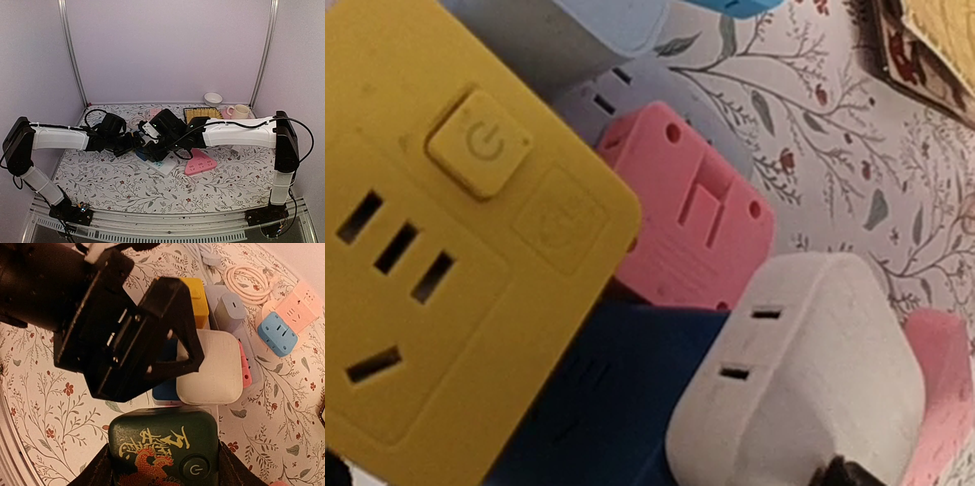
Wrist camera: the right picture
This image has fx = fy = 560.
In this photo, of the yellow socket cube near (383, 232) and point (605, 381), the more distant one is point (605, 381).
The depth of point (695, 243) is 15.8 centimetres.
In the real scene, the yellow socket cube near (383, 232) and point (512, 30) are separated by 7.0 centimetres, point to point.
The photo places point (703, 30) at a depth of 23.2 centimetres.
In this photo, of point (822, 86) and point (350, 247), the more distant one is point (822, 86).
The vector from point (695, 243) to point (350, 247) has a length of 10.7 centimetres.
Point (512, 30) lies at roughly 11.8 centimetres from the camera.
